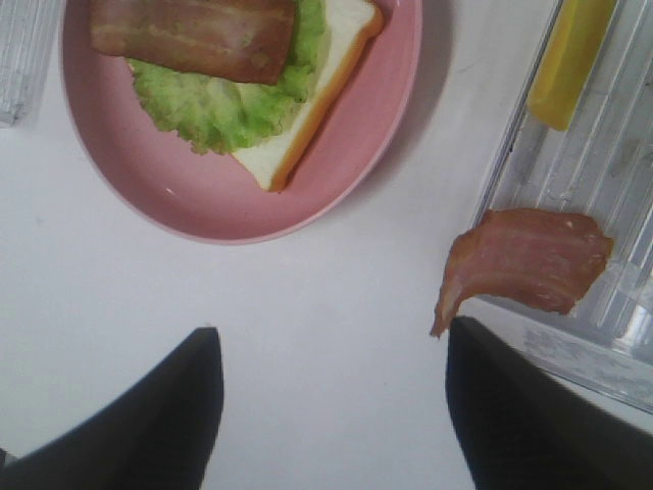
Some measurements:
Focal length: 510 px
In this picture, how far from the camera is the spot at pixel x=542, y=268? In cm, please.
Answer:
24.8 cm
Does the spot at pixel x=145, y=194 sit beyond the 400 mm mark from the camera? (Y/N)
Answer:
N
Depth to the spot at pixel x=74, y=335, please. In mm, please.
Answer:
346 mm
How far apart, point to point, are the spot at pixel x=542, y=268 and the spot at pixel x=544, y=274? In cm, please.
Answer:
0.3 cm
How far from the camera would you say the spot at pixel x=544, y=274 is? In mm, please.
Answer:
248 mm
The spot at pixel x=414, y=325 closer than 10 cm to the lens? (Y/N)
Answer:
N
